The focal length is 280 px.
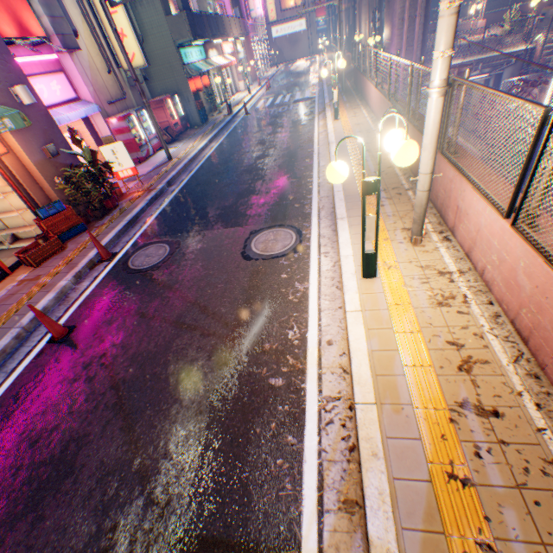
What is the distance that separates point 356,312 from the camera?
4.09 m

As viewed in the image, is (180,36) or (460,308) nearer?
(460,308)

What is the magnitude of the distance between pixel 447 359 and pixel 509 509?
4.57 ft

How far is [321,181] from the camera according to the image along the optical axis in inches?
328

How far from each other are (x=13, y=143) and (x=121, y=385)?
7.72 metres

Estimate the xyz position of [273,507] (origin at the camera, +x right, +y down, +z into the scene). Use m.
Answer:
(-0.03, 2.29, 2.74)

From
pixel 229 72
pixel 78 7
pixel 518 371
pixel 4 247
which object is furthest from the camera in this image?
pixel 229 72

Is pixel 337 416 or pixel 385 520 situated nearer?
pixel 385 520

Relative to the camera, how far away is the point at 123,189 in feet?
36.4

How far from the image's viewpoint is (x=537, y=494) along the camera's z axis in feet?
7.51

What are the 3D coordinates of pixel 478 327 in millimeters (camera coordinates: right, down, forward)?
(2572, 644, 3525)

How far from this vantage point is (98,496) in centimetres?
312

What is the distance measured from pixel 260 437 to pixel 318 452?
0.69 m

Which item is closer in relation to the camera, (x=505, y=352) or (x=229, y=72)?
(x=505, y=352)

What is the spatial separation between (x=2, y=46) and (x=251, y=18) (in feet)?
114

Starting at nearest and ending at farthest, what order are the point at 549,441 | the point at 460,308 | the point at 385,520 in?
1. the point at 385,520
2. the point at 549,441
3. the point at 460,308

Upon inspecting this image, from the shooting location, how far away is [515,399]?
284 centimetres

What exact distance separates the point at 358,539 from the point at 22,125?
33.6ft

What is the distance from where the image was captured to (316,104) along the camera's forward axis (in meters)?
17.4

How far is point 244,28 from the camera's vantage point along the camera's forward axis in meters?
27.1

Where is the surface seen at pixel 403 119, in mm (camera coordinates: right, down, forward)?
(1330, -1636, 2885)

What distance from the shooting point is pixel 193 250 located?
22.4 feet

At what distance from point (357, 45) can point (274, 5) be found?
37.9 m
